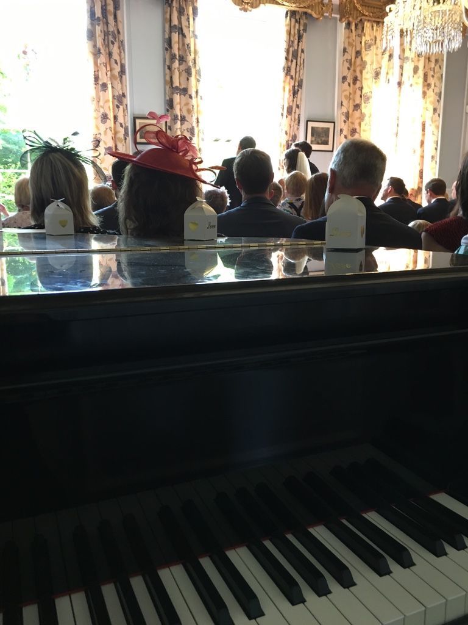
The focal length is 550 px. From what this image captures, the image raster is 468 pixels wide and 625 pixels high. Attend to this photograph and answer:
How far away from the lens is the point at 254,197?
3.38m

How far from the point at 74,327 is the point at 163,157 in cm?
162

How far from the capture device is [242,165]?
338 centimetres

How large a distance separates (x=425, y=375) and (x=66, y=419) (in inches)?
25.0

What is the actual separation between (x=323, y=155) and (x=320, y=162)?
0.11m

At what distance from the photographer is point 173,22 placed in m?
7.15

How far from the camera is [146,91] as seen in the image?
23.9ft

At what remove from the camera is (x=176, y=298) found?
0.74 meters

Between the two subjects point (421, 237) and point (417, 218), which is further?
point (417, 218)

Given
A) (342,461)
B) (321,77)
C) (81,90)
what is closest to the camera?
(342,461)

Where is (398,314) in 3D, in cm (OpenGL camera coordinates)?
(28, 0, -95)

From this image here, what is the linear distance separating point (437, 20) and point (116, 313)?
5.29 m

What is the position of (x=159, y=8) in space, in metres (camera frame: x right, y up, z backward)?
(-0.96, 3.95, -7.18)

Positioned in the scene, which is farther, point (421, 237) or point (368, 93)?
point (368, 93)

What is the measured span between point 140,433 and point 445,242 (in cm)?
211

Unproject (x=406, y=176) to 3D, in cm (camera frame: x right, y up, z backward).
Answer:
(291, 229, -930)

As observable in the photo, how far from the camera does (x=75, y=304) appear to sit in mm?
691

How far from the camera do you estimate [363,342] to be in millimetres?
916

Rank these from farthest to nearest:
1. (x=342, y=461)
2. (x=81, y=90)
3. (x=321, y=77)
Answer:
(x=321, y=77) → (x=81, y=90) → (x=342, y=461)

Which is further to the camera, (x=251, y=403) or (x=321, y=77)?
(x=321, y=77)

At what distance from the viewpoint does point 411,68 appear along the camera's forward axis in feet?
29.0

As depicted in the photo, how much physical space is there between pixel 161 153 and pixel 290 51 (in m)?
6.56

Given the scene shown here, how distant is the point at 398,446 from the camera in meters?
0.99
